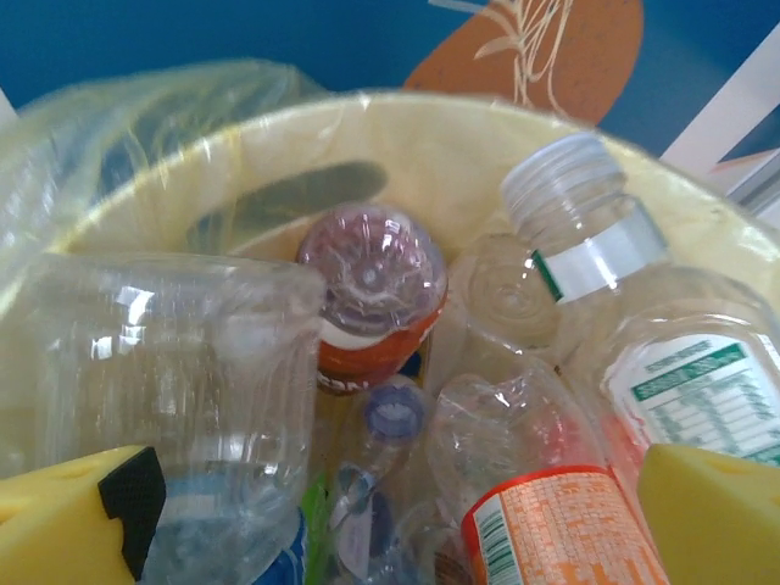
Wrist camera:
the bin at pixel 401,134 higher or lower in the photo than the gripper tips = Higher.
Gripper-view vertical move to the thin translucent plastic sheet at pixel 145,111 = Up.
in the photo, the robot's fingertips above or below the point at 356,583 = Above.
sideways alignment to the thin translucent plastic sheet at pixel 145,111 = 7 cm left.
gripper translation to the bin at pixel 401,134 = 0 cm right, then 5 cm up, then 12 cm forward.
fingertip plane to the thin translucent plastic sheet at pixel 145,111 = 7 cm.
